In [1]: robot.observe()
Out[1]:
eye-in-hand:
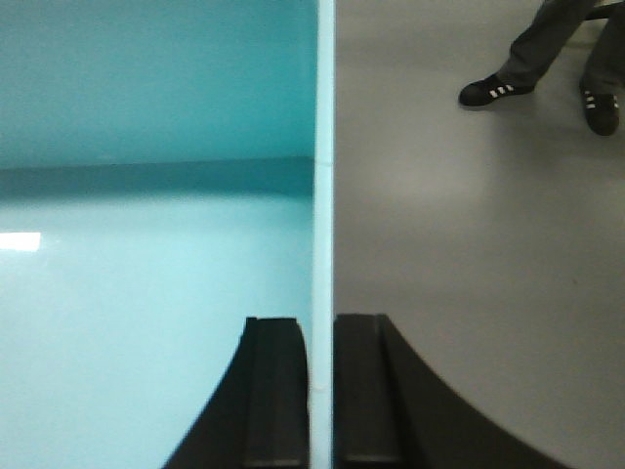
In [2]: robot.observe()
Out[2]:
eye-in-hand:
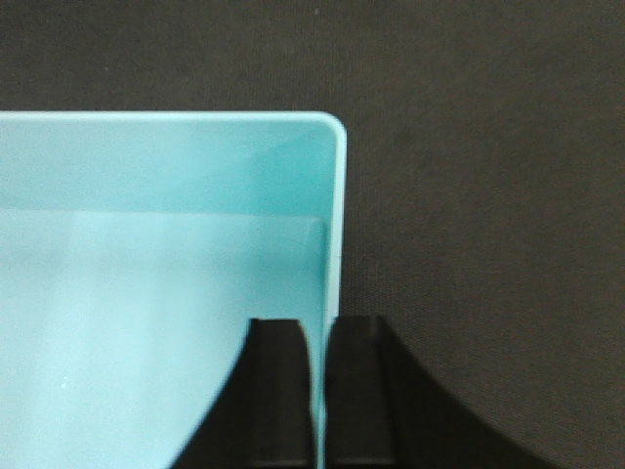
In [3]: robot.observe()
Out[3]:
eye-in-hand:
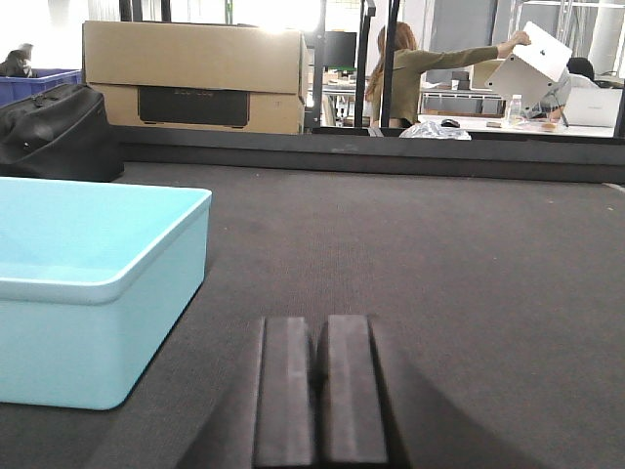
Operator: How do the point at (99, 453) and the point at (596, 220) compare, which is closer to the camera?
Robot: point at (99, 453)
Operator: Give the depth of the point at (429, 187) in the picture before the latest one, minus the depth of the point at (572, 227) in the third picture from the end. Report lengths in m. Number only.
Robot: -1.10
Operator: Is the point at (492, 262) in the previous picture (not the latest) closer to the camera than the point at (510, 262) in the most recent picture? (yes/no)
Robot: Yes.
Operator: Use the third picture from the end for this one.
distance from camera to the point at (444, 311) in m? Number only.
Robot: 1.28
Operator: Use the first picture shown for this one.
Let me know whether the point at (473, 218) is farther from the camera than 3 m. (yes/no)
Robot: No.
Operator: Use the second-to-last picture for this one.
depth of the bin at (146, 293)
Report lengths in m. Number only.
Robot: 0.27
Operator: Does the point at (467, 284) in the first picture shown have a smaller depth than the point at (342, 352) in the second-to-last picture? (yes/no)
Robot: No.
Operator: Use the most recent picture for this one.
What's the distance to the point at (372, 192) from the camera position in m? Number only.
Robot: 0.92
